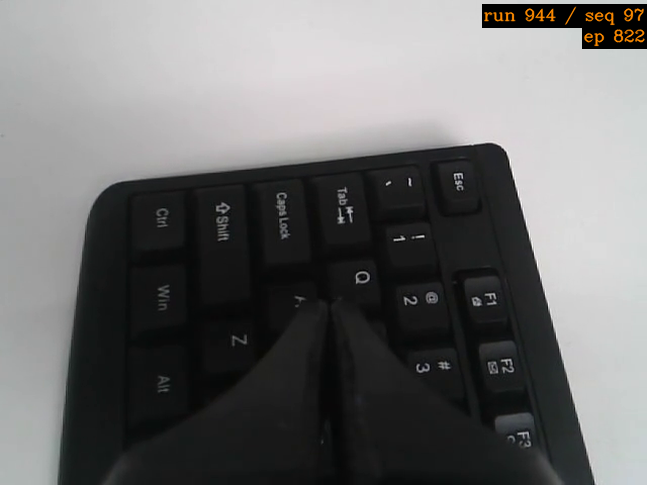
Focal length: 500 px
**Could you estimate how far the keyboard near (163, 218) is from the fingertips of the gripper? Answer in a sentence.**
The fingertips are 68 mm from the keyboard near (163, 218).

